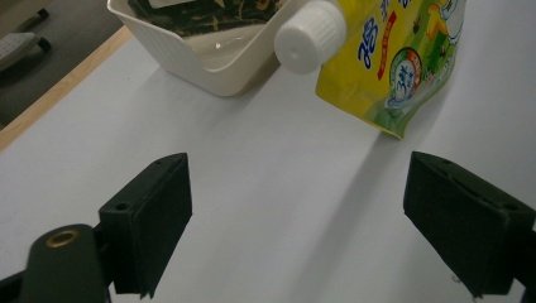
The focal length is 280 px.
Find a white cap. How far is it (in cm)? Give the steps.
Pixel: (311, 34)
Edge pixels: (292, 16), (330, 57)
Size in pixels = √((330 − 292)² + (57 − 16)²) = 56 px
True size ≈ 1.9 cm
Distance from the camera = focal length × true size / size in pixels = 280 × 1.9 / 56 = 9.5 cm
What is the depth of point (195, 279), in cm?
22.2
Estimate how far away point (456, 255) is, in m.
0.073
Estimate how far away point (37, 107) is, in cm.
38.6
